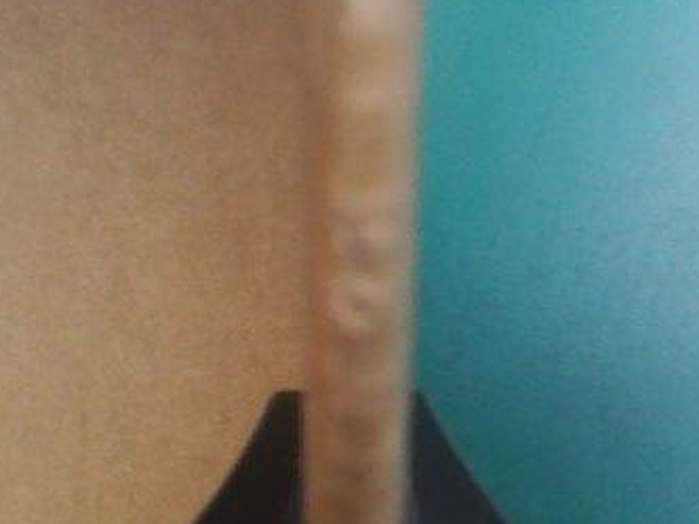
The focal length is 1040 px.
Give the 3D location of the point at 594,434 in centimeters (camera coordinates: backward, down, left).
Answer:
(-34.4, 5.6, -8.0)

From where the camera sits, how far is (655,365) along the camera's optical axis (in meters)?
0.342

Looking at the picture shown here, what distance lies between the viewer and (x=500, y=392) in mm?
359

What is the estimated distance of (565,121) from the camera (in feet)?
1.224

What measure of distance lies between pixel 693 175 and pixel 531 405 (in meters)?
0.095

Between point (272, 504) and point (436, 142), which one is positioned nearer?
point (272, 504)

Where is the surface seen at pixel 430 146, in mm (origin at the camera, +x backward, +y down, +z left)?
(-391, -44, -31)

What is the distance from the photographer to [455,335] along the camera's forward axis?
37.0 centimetres

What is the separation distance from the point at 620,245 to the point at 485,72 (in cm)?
8.4

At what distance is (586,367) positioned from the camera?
1.149 ft

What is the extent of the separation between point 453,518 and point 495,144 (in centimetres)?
30.1

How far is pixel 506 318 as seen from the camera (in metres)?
0.364

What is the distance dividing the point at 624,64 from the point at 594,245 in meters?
0.067

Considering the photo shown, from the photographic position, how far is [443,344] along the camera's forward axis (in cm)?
37.1

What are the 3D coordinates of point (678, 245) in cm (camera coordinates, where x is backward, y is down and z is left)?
(-34.8, -0.6, -10.9)

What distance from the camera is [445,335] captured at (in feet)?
1.218

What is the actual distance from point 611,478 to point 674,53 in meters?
0.147

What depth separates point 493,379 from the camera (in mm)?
361

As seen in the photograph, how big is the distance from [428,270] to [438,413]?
0.168ft

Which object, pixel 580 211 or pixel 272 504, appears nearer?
pixel 272 504
